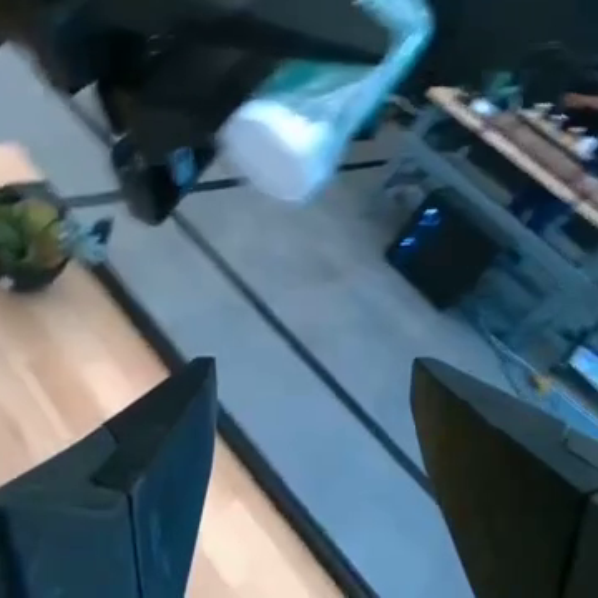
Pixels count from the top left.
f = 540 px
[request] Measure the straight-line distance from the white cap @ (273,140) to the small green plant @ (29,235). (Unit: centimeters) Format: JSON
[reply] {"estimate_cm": 51.7}
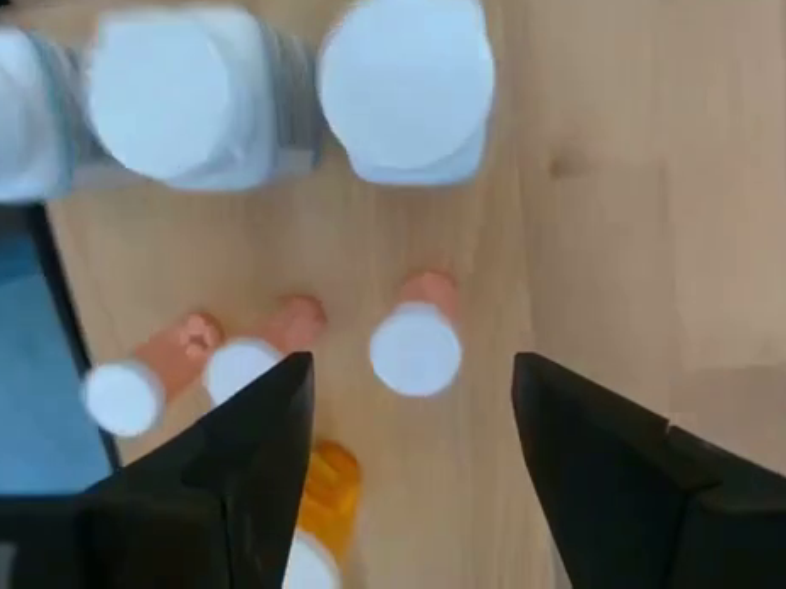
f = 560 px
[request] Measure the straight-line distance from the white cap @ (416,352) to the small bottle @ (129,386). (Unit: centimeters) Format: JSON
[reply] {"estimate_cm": 9.7}
